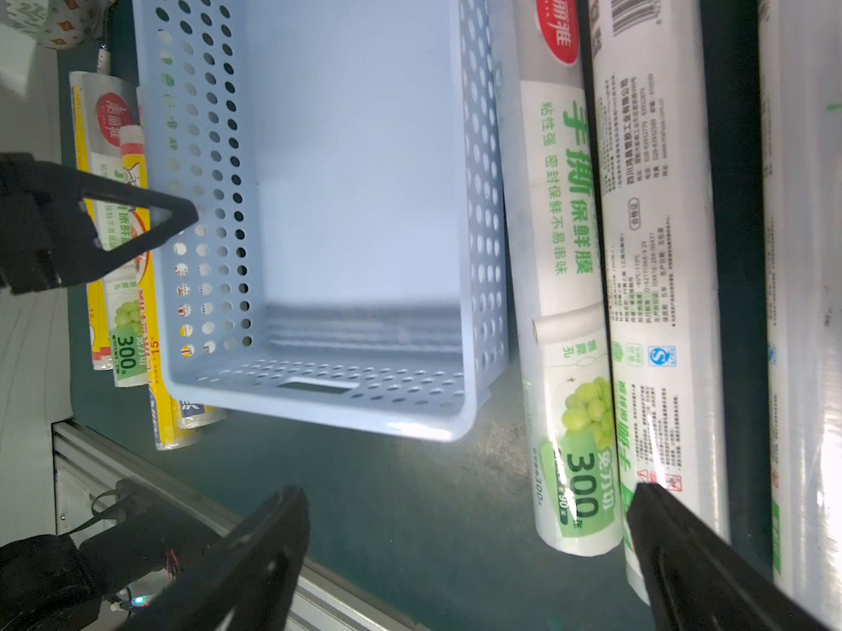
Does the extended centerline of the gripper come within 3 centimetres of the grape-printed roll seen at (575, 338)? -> no
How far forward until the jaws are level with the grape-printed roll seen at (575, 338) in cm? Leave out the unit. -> 9.6
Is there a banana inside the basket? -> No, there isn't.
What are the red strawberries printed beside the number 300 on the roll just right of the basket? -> The fruit printed there is green grapes, not red strawberries.
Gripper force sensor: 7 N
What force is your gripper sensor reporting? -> My gripper force sensor is reporting 7 N.
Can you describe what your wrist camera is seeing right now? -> I see a pale blue plastic basket with holes in its sides, sitting on a dark green surface. Packaged rolls with printed labels lie on both sides of it, and black gripper parts show at the edges of the view. A metal rail runs along the lower left, with some dark equipment and wires beyond it.
